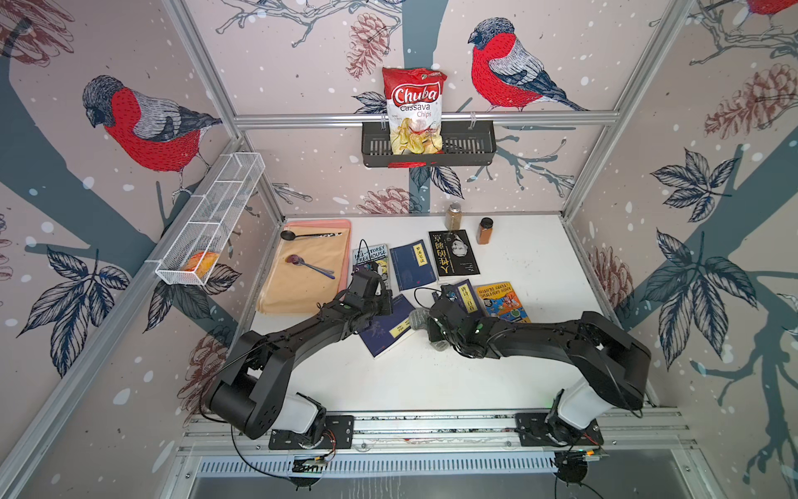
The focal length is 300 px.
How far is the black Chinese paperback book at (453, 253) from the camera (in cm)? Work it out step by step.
Endpoints: (434, 257), (472, 249)
Real size: about 14.5 cm
Apparent size = sqrt((472 - 434)^2 + (257 - 249)^2) = 39 px
Depth = focal length * real size / apparent size = 300 * 14.5 / 39 = 111.5 cm
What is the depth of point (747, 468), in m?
0.63
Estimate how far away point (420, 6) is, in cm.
76.0
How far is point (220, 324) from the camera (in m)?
0.90
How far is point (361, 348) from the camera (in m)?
0.89
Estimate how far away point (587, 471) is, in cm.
70.0
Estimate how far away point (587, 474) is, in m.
0.70
